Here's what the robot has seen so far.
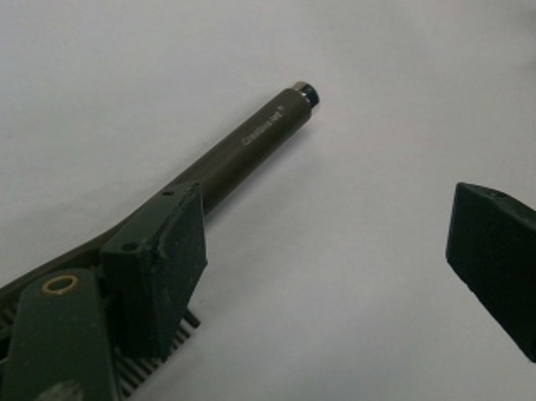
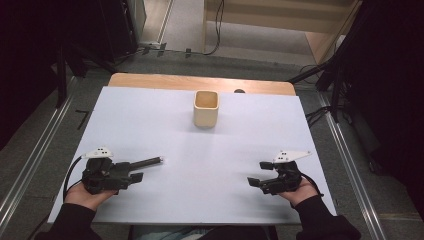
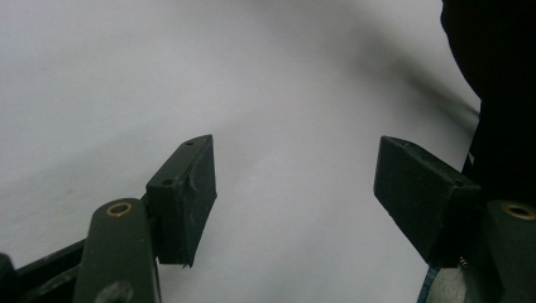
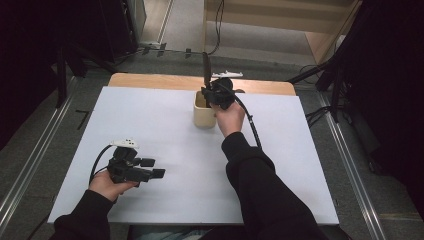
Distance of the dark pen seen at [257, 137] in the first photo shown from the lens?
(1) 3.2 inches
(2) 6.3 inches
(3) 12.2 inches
(2)

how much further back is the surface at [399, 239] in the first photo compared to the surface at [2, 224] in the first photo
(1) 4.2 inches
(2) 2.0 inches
(2)

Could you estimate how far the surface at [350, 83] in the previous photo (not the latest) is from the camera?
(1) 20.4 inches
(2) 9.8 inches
(2)

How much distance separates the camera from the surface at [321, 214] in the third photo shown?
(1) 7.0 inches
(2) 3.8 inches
(1)

